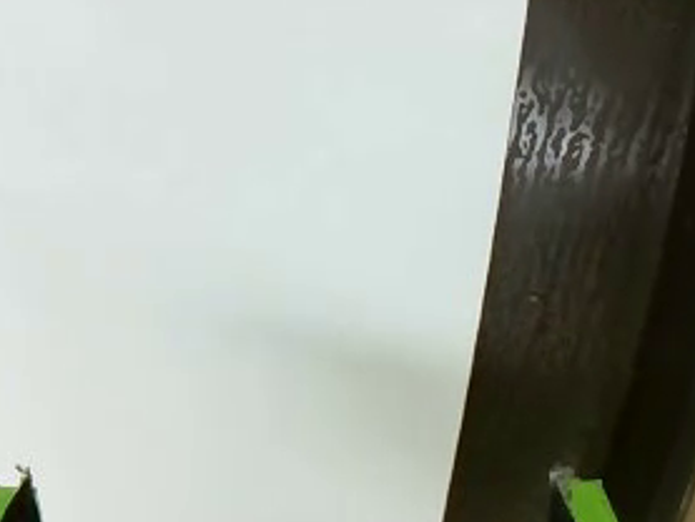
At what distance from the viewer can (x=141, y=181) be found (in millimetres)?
232

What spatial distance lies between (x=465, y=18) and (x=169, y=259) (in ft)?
0.322

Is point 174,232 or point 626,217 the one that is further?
point 174,232

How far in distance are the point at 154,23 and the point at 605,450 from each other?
0.154 meters

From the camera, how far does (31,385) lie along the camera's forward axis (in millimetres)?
259

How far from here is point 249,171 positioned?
0.727 ft

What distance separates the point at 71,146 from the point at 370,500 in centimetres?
12.4

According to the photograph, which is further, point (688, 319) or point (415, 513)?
point (415, 513)

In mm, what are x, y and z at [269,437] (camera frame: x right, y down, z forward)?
(-20, 47, 236)

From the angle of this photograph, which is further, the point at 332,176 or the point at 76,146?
the point at 76,146

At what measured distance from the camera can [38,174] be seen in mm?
242

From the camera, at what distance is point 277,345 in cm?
22.9

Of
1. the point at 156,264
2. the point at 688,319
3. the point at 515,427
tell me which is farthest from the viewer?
the point at 156,264

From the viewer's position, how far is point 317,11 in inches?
8.18

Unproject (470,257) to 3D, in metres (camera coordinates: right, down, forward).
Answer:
(0.029, -0.001, 0.209)

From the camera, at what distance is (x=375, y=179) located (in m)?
0.212

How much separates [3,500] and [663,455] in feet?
0.468

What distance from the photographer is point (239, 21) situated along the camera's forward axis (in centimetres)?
21.4

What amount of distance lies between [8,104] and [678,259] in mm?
181

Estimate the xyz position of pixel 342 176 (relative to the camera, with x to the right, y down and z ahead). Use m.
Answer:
(-0.001, -0.020, 0.214)

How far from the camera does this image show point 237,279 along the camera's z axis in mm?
229

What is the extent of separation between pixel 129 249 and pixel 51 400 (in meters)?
0.057

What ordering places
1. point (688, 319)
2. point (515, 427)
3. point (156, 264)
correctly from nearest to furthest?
point (688, 319), point (515, 427), point (156, 264)
